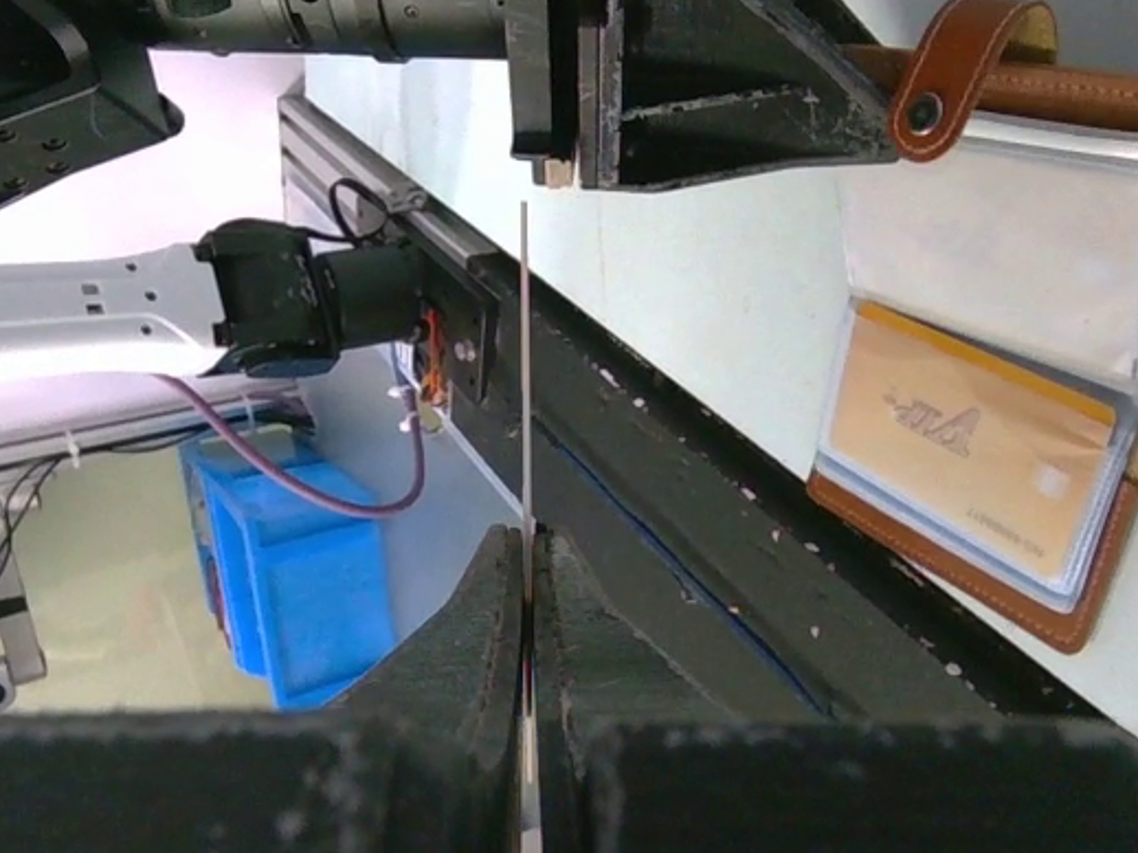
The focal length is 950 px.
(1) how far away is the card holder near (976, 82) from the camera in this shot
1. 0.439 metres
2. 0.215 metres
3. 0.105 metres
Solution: 2
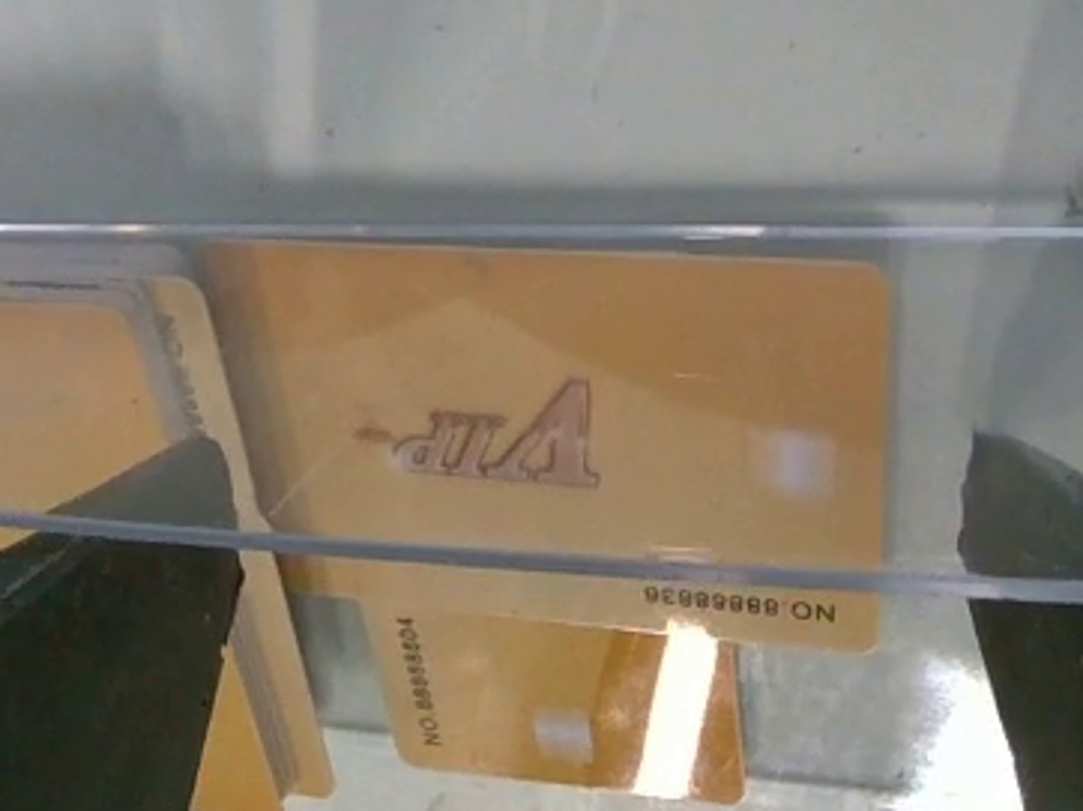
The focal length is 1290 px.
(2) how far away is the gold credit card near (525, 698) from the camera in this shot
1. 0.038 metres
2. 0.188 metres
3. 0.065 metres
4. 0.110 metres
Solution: 2
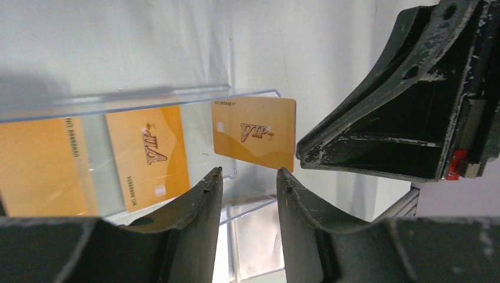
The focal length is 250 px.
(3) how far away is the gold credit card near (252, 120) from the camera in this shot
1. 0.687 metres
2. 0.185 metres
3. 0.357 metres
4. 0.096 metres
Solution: 2
